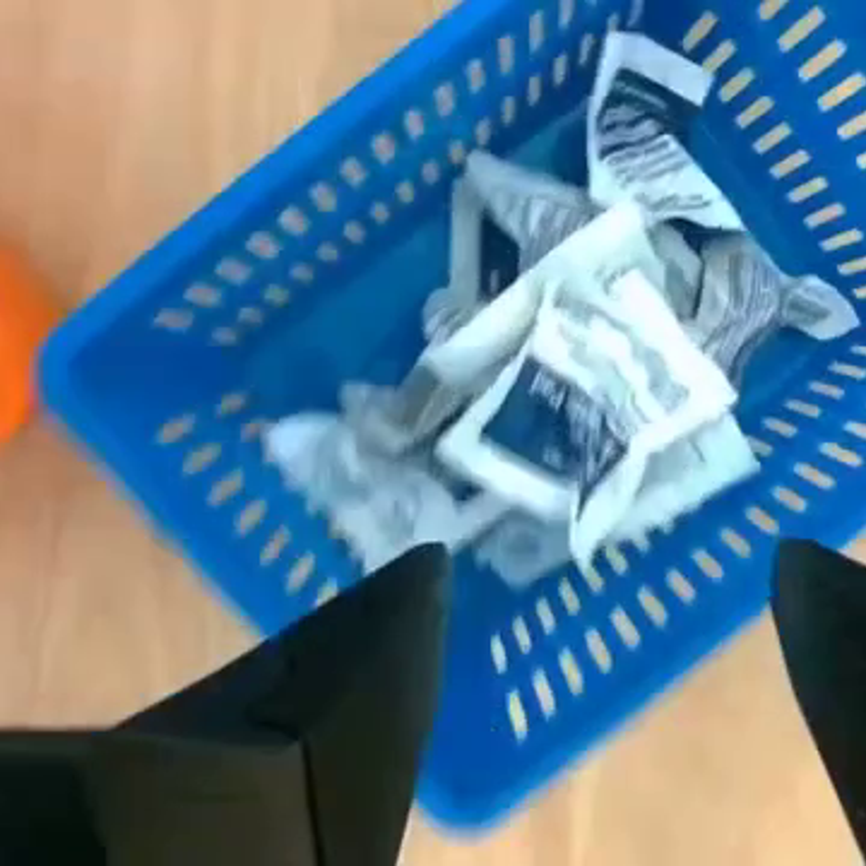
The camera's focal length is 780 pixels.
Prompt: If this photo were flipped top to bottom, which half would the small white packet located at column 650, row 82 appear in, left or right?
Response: right

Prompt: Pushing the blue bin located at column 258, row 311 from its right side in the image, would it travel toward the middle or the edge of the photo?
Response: the edge

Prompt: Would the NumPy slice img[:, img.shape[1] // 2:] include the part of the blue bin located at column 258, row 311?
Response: no

